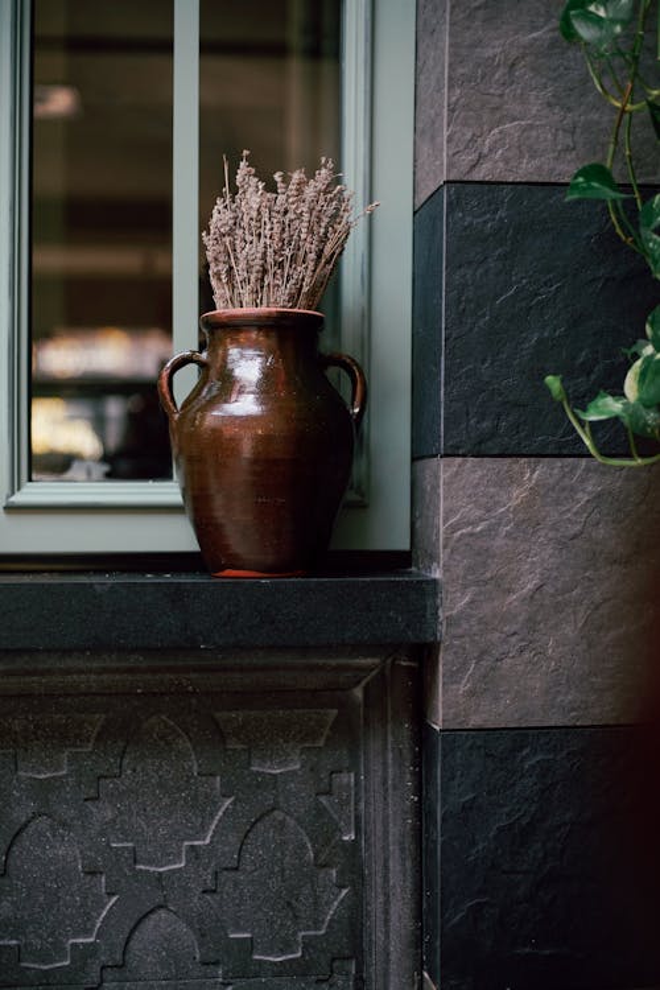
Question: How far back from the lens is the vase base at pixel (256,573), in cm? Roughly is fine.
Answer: About 171 centimeters.

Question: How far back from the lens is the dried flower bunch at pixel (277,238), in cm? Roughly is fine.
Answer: About 170 centimeters.

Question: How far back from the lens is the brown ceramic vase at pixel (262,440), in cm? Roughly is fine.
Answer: About 167 centimeters.

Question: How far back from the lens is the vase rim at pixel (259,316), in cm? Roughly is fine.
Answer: About 171 centimeters.

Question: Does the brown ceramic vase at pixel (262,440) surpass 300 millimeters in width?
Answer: No.

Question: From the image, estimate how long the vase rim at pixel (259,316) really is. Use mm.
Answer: About 140 millimeters.

